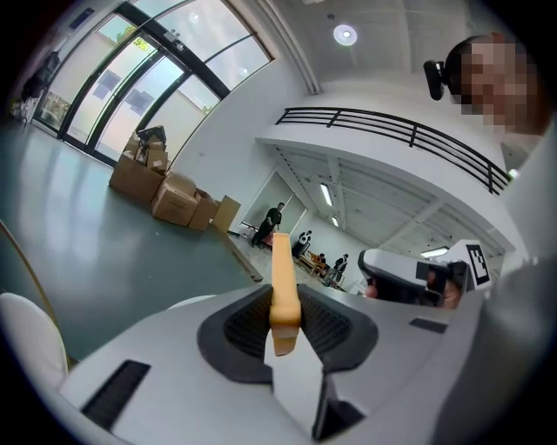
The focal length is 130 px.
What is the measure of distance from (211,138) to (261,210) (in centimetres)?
270.1

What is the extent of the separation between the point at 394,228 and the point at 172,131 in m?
5.704

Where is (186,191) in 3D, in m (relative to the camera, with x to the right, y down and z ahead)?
(-1.542, -0.494, 1.869)

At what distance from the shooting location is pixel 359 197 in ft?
9.956

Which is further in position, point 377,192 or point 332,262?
point 332,262

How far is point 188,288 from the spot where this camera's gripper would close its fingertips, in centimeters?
129.6

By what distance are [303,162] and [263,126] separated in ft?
4.617

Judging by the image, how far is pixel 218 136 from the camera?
2336 millimetres

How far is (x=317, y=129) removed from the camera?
201.7 centimetres

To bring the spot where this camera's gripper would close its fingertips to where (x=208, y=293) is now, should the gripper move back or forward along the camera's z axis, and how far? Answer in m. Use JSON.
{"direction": "forward", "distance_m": 0.953}

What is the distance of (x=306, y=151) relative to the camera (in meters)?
2.759

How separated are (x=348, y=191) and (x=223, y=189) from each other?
316.9 cm

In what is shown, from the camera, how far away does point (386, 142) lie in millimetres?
1361

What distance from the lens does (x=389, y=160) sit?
4.309ft

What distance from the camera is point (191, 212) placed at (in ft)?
5.905

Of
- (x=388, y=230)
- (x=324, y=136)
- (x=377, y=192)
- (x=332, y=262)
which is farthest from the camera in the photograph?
(x=332, y=262)

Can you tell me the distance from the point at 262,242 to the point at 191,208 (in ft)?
10.384

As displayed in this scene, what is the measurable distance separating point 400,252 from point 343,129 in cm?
488.3

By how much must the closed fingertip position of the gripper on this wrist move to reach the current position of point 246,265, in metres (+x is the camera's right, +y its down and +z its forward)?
(-0.642, 0.781, 2.259)

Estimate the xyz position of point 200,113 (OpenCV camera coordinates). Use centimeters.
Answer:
(-165.0, -224.9, 200.5)

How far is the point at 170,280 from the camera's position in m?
0.881

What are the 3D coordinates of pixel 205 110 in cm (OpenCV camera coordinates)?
(-156.3, -233.4, 204.2)

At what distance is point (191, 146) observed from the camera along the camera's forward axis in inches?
82.50

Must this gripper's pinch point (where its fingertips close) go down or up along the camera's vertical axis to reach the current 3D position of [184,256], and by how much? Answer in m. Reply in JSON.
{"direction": "down", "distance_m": 0.351}

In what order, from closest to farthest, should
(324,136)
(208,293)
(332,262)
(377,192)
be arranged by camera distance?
(208,293) → (324,136) → (377,192) → (332,262)

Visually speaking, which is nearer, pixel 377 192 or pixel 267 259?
pixel 377 192

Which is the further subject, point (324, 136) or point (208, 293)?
point (324, 136)
